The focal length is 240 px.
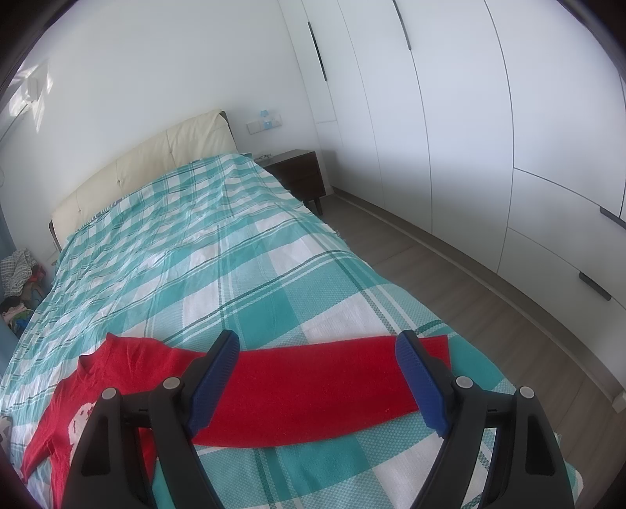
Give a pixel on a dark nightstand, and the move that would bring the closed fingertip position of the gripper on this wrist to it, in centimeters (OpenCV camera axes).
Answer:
[301,176], offset (-9.7, -64.4, 135.6)

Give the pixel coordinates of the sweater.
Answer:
[117,376]

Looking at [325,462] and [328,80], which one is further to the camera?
[328,80]

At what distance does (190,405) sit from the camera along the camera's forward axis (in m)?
0.06

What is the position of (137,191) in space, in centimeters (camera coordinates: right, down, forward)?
(-106.4, -46.9, 109.3)

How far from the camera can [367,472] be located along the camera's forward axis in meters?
0.14

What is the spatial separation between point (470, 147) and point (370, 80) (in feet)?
2.04

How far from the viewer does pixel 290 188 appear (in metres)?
1.50

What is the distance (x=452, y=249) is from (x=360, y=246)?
49.0 centimetres

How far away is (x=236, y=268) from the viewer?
406mm

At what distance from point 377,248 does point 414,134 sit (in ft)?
1.97

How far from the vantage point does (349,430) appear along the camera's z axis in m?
0.17

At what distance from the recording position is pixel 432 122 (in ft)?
2.38

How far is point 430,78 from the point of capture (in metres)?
0.60

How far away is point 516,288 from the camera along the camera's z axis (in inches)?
26.38

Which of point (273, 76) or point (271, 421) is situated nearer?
point (271, 421)

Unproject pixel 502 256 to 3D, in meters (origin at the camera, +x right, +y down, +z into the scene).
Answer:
(0.690, -0.050, 0.692)

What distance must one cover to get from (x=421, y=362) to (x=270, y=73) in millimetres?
2001

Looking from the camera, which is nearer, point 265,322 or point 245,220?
point 265,322
